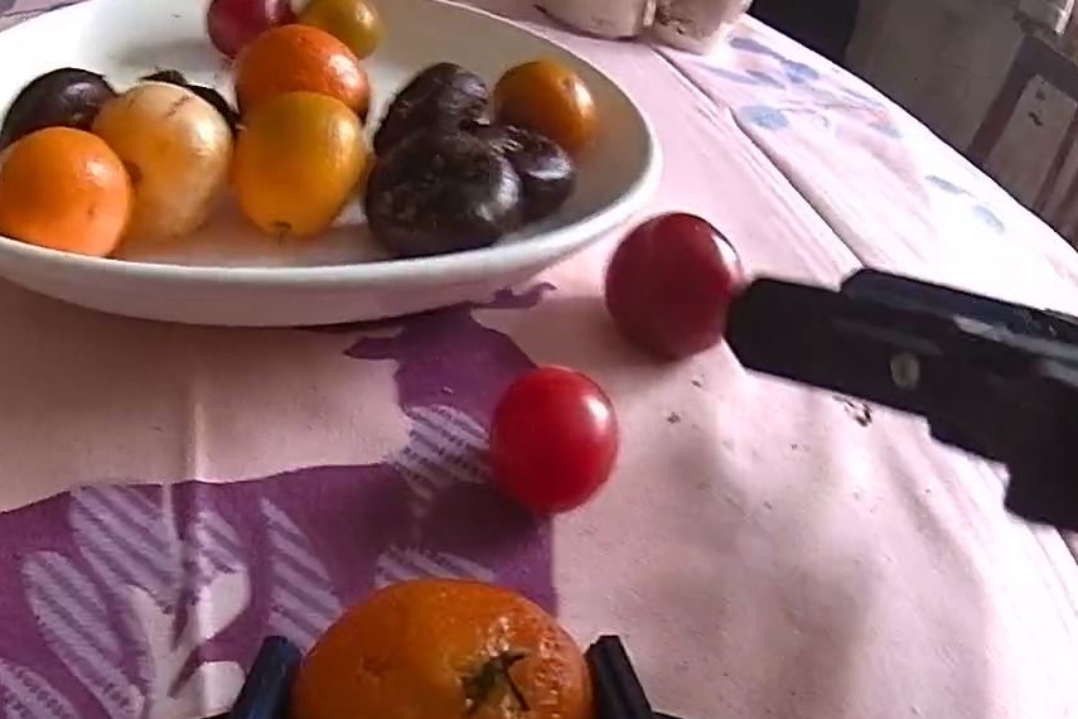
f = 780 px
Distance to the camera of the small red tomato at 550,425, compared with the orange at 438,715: farther.
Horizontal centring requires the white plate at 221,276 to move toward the right.
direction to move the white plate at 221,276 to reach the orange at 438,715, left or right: right
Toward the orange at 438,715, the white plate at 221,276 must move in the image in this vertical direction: down.
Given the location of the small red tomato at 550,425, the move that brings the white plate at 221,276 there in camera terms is 0.06 meters to the right, 0.03 meters down and 0.01 meters forward.
